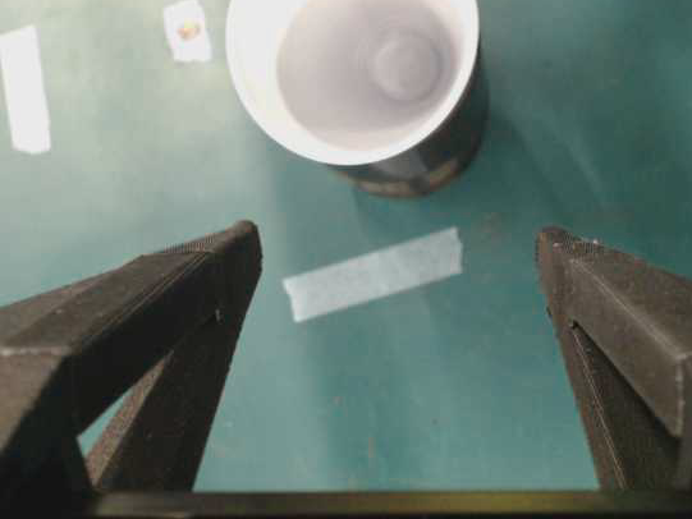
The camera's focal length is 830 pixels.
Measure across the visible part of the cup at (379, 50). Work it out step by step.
Real size ≈ 8.0 cm
Edge pixels: (227, 50), (479, 50)
Size in pixels = 479 - 227 = 252 px
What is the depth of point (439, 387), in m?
0.31
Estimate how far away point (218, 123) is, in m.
0.35
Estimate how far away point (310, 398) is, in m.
0.32
